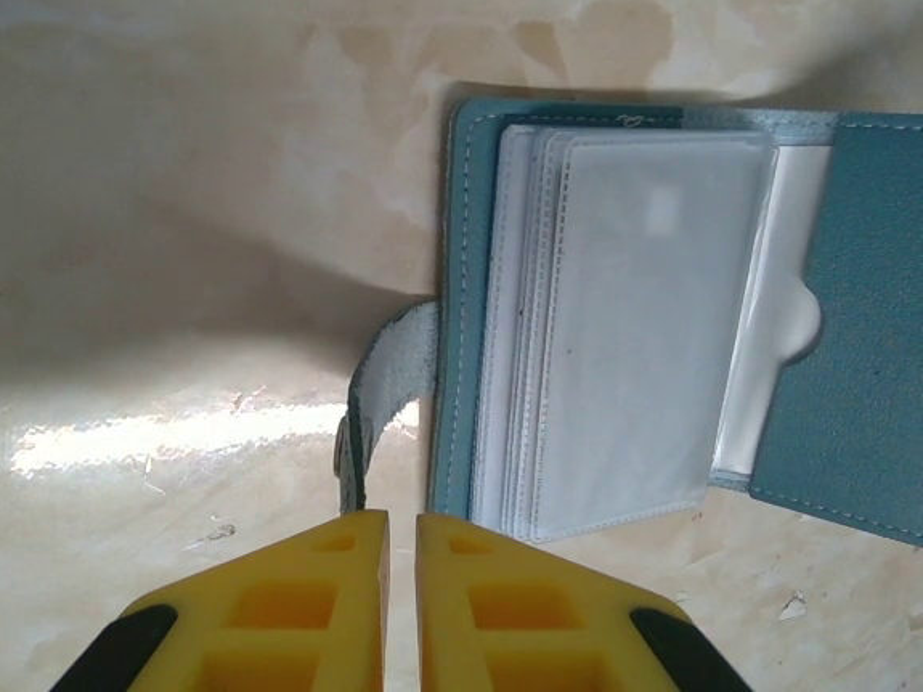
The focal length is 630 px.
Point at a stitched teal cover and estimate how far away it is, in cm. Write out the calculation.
Pixel: (838, 458)
Opposite edges: (836, 129), (836, 521)
Span in pixels = 521 − 129 = 392 px
Physical span ≈ 10.1 cm
Distance from the camera = focal length × physical span / span in pixels = 630 × 10.1 / 392 = 16.2 cm
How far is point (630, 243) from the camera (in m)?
0.14
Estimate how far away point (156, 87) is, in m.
0.10
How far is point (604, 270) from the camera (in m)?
0.14
